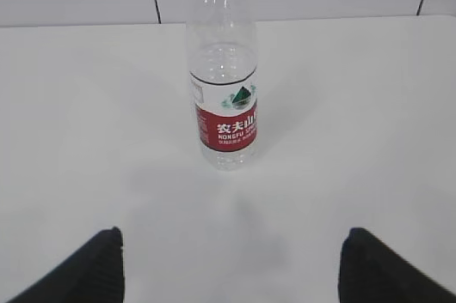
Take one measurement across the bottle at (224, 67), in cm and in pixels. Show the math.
True size ~ 6.2 cm
Endpoints: (188, 67), (255, 67)
Apparent size = 255 - 188 = 67 px
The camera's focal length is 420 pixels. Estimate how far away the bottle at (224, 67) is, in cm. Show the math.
Distance = focal length * true size / apparent size = 420 * 6.2 / 67 = 38.9 cm
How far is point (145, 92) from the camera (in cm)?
58.2
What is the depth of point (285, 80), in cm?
58.1
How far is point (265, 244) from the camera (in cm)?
41.6
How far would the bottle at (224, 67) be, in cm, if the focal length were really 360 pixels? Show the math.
Distance = focal length * true size / apparent size = 360 * 6.2 / 67 = 33.3 cm
